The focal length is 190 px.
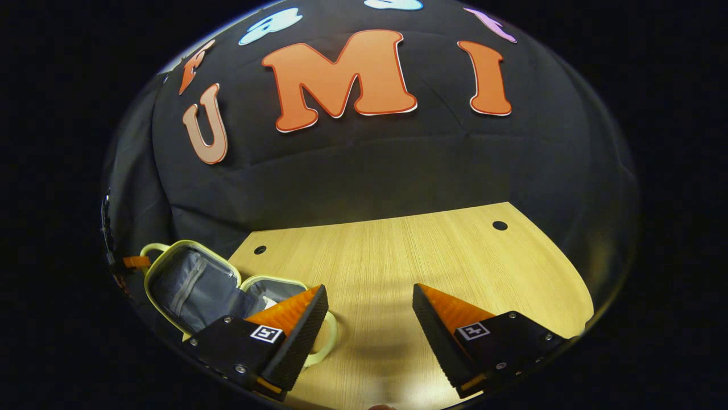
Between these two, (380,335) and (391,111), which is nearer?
(380,335)

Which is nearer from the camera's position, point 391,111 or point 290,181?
point 391,111

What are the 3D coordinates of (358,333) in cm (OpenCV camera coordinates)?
(-1.7, 26.7, 27.6)

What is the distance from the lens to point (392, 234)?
1.758 ft

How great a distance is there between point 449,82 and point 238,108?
0.572 meters

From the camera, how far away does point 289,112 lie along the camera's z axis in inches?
14.29

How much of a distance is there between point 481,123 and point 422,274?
475mm

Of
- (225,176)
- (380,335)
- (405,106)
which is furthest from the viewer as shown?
(225,176)

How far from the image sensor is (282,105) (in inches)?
13.69

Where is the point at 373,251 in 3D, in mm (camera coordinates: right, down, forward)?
(18, 125, 487)

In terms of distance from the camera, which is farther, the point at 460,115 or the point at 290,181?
the point at 290,181

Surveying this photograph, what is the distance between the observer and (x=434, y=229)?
524 mm

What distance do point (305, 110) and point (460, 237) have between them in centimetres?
56.5

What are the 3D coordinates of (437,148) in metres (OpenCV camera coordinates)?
(0.188, -0.189, 0.432)

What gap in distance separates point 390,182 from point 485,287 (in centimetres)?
40.0

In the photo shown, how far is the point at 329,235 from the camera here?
1.912ft

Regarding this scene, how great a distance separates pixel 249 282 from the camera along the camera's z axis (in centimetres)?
35.3

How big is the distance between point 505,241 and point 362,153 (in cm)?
49.0

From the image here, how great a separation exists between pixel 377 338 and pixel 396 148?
48.9 centimetres

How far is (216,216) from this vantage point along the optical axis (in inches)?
23.20

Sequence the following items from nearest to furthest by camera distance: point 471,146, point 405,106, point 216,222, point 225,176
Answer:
point 405,106, point 471,146, point 225,176, point 216,222

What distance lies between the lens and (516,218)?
468 millimetres

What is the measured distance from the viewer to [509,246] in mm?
381
